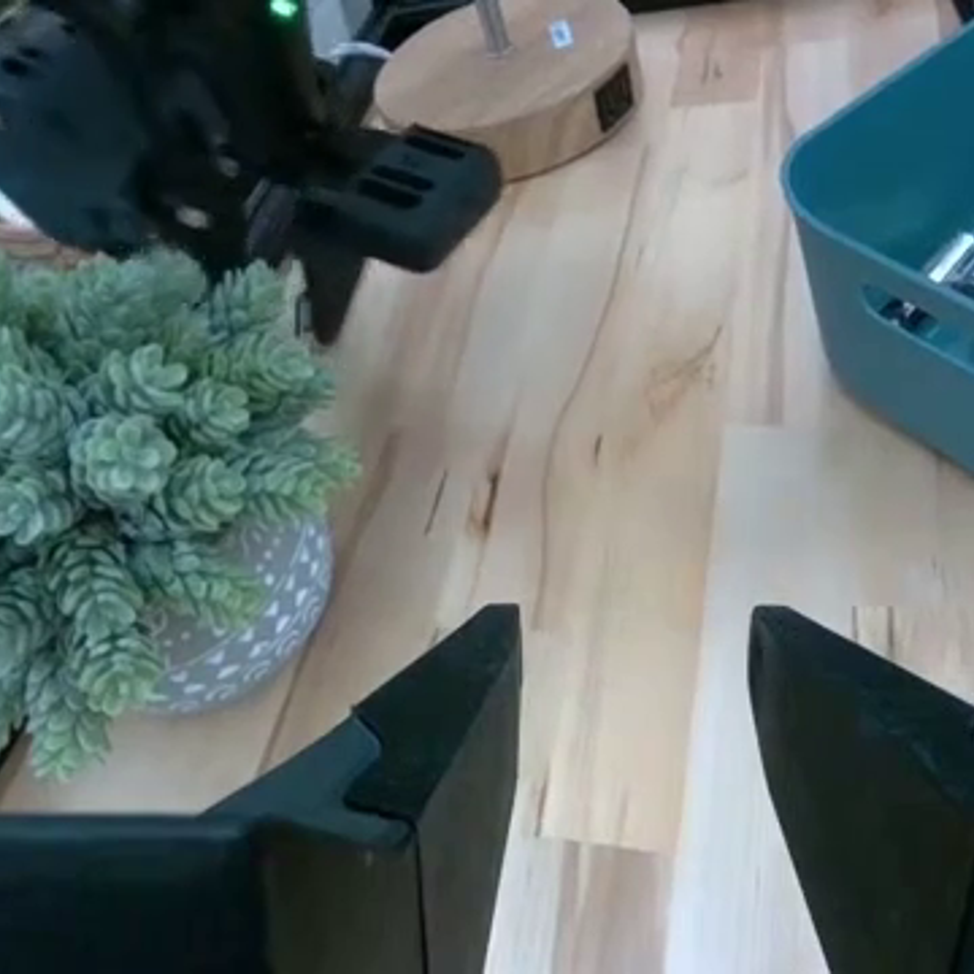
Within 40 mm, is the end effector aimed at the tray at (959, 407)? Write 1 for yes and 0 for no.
0
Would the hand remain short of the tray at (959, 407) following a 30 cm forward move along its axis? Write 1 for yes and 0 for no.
0
